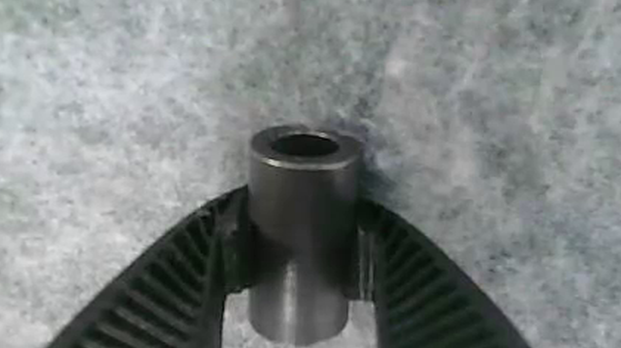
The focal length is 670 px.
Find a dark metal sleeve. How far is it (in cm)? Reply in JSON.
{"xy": [303, 171], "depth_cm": 10.5}
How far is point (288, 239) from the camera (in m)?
0.109
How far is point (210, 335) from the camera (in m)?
0.096
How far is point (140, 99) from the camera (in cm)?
12.1
